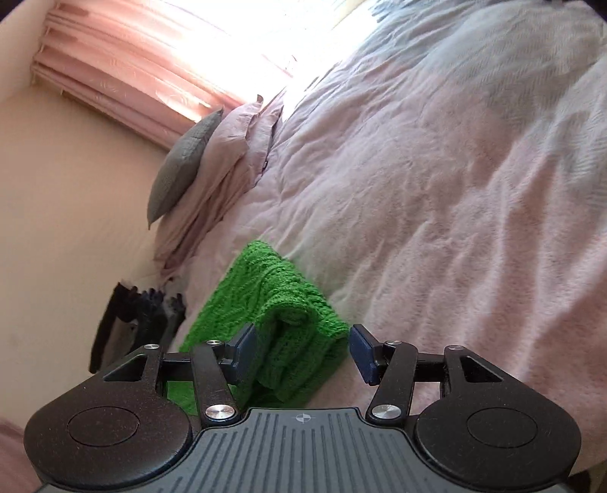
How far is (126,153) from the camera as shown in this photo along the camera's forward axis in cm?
177.8

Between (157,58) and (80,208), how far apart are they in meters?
1.136

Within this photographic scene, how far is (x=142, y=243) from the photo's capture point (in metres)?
1.377

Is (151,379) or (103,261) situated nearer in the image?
(151,379)

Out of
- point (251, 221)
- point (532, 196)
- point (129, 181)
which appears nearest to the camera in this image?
point (532, 196)

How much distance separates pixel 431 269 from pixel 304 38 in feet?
8.582

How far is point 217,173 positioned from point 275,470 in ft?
2.903

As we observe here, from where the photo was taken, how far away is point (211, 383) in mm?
70

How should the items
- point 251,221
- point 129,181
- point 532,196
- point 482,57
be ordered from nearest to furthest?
point 532,196 → point 482,57 → point 251,221 → point 129,181

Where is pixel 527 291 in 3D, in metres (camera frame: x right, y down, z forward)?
(0.121, 0.015, 0.117)

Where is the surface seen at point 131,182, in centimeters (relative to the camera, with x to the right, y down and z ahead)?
(-123.2, -58.5, 168.8)

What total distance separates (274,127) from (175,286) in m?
0.728

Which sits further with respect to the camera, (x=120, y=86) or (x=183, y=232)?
(x=120, y=86)

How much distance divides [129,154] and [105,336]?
1.733 meters

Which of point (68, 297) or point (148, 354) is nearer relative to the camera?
point (148, 354)

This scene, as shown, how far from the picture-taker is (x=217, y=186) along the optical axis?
854 millimetres

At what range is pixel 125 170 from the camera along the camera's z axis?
67.01 inches

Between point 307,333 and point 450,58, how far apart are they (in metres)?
0.348

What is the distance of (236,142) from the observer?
745mm

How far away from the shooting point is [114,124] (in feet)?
5.986

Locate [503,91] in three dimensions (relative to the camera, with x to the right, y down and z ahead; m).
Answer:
(0.178, -0.154, 0.168)

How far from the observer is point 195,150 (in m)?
0.868

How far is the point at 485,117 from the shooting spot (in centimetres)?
18.4
